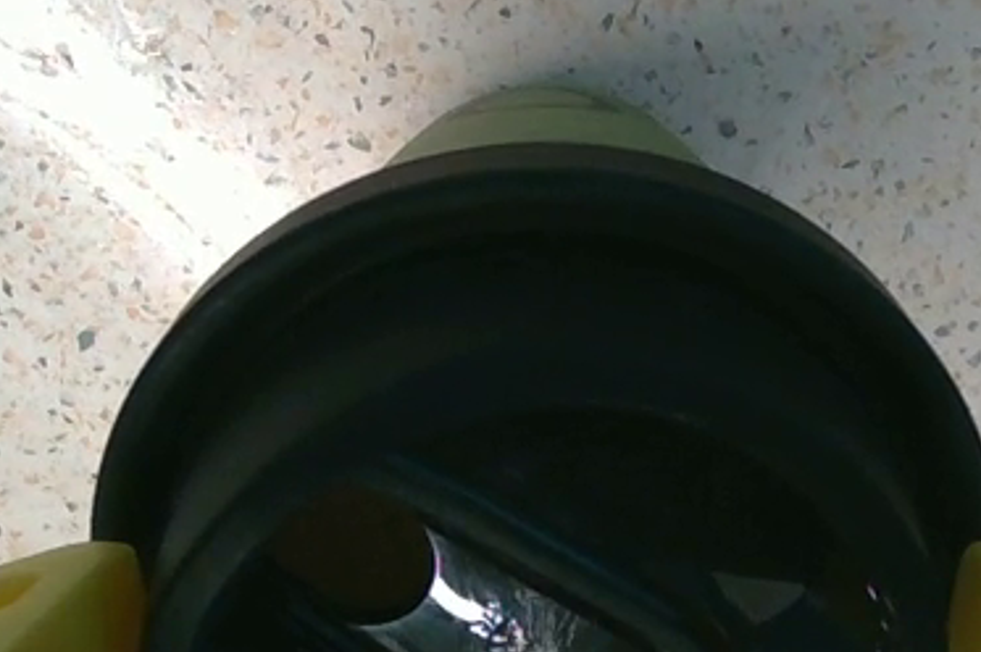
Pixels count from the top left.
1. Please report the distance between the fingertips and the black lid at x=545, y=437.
approx. 1.9 centimetres
